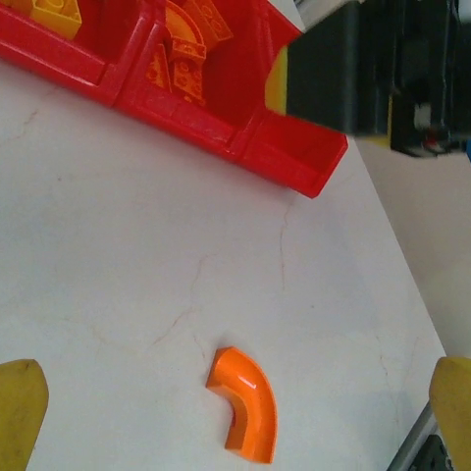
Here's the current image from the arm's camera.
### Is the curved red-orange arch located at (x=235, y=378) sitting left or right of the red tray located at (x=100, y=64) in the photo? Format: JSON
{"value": "right"}

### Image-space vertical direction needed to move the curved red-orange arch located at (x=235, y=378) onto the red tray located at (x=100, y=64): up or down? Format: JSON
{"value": "up"}

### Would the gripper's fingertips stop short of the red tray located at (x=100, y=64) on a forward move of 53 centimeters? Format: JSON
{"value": false}

